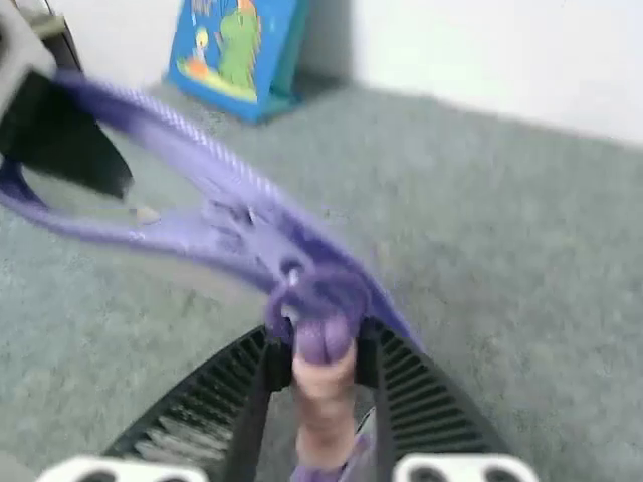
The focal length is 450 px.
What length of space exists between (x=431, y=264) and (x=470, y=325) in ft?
0.191

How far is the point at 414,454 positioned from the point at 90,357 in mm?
290

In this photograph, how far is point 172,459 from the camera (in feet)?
0.244

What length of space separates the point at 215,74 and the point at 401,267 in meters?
0.366

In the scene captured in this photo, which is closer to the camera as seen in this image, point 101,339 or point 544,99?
point 101,339

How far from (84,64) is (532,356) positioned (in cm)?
112.3

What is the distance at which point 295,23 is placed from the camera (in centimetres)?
49.1

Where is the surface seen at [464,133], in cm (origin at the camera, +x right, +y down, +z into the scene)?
(13.5, -11.1, 46.2)

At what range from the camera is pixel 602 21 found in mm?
382

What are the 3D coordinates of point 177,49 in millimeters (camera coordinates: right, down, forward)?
(-200, -248, 588)

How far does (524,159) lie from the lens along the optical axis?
0.417 m

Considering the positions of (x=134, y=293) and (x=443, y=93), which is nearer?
(x=134, y=293)

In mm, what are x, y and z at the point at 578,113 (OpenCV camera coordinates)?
(237, -123, 437)

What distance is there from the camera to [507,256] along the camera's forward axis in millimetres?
329

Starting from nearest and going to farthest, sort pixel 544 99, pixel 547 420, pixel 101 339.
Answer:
pixel 547 420, pixel 101 339, pixel 544 99

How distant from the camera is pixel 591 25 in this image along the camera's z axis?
1.273 ft

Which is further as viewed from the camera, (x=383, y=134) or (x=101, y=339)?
(x=383, y=134)

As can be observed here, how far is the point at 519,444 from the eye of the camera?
0.762 feet

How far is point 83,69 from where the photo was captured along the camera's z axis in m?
1.049

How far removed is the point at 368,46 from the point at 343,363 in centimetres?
49.6

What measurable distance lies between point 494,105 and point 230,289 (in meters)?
0.339

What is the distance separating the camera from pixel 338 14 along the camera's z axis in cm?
53.5

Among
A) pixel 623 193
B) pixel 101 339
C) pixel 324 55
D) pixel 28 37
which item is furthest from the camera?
pixel 324 55
